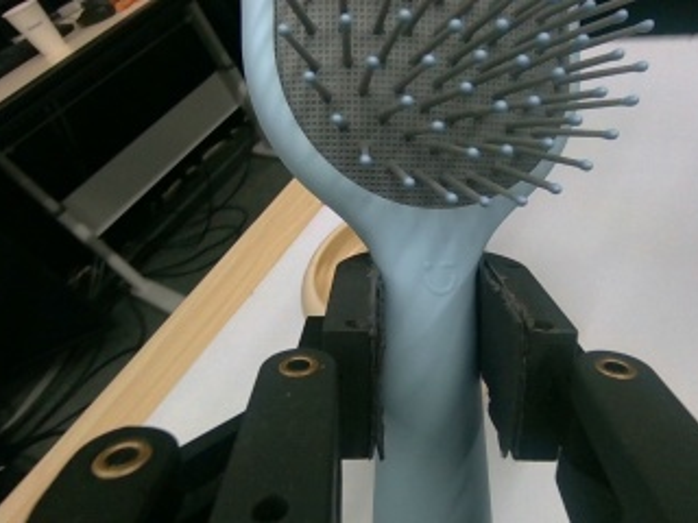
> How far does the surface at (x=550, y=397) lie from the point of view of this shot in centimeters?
7.3
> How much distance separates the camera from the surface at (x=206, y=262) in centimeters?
169.4
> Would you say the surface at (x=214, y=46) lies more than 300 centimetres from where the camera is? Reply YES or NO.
NO
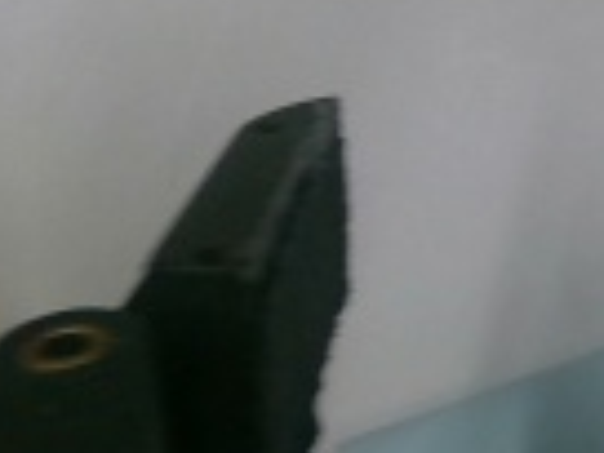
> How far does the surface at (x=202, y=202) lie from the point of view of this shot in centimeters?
8.5
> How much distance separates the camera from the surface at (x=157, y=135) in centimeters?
19.4
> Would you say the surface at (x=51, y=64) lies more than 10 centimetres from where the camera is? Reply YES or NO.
YES
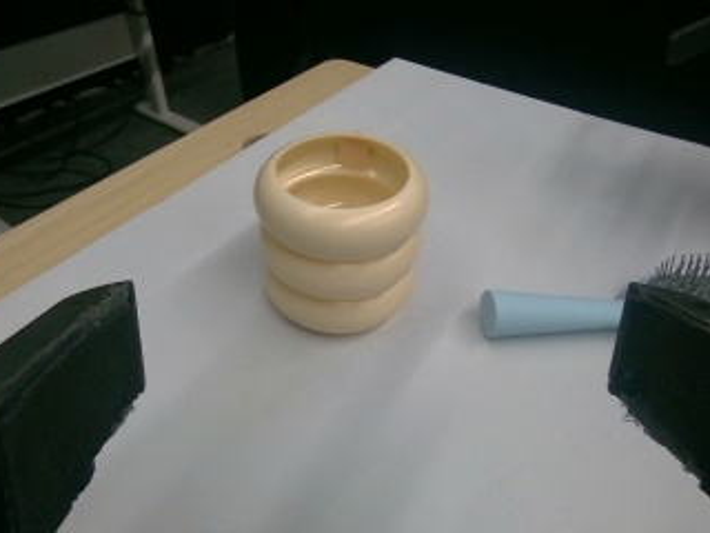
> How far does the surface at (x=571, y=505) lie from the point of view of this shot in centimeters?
25.2
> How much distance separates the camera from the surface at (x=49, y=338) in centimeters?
6.4
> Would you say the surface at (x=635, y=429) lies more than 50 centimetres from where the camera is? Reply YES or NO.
NO
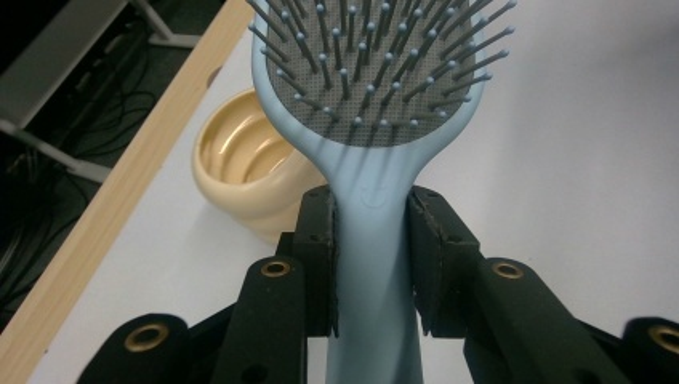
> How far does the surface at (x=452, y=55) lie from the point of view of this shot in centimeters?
9.2
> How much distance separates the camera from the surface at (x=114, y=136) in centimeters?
152.9
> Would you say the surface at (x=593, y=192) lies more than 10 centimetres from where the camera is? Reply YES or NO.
YES
